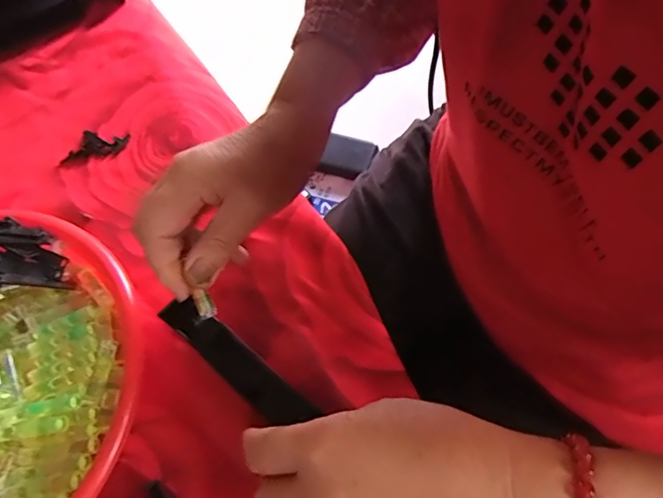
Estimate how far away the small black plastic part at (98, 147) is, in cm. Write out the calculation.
Edges: (61, 160), (126, 146)
True size ≈ 5.4 cm
Size in pixels = √((126 - 61)² + (160 - 146)²) = 66 px
Focal length ≈ 510 px
Depth = focal length · true size / size in pixels = 510 · 5.4 / 66 = 41.7 cm
